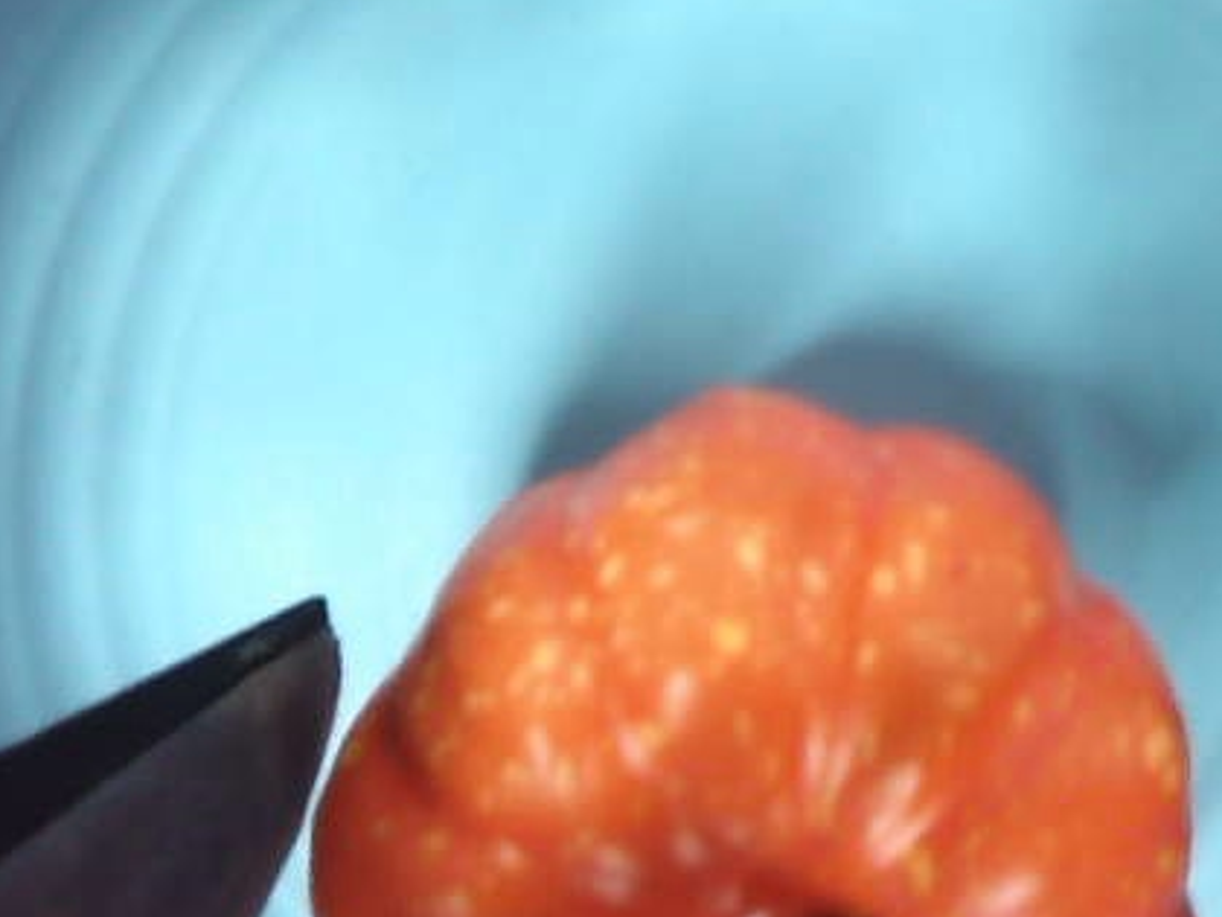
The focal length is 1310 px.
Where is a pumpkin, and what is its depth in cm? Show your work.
Pixel: (766, 735)
Edge pixels: (353, 736), (1182, 736)
Apparent size = 1182 - 353 = 829 px
Physical size: about 7.0 cm
Depth = focal length * physical size / apparent size = 1310 * 7.0 / 829 = 11.1 cm
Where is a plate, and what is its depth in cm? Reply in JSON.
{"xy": [720, 36], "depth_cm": 15.7}
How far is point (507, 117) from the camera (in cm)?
15.8
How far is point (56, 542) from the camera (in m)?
0.157
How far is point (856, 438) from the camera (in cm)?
12.3
